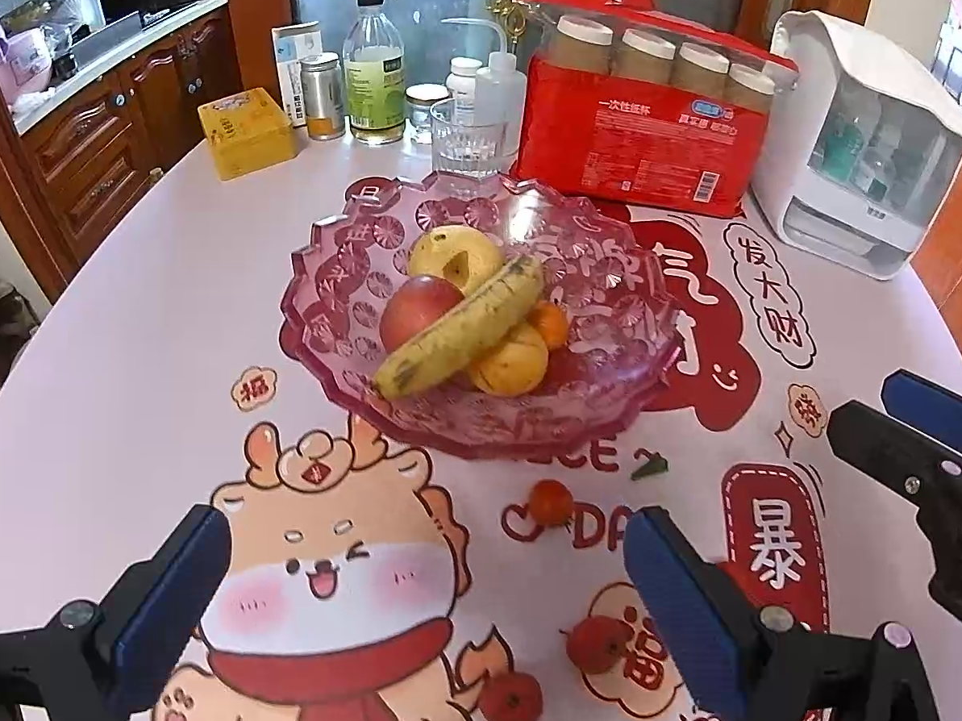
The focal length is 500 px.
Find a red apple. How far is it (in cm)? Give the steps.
Position in the image: (426, 298)
Edges: (380, 332), (447, 280)
Span in pixels = √((447 - 380)² + (332 - 280)²) = 85 px
Actual span ≈ 5.6 cm
Depth = focal length · actual span / span in pixels = 500 · 5.6 / 85 = 32.9 cm
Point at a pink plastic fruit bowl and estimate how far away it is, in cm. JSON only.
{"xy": [605, 280], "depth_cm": 37.4}
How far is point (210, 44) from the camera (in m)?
1.525
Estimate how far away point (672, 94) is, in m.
0.388
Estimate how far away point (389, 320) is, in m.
0.325
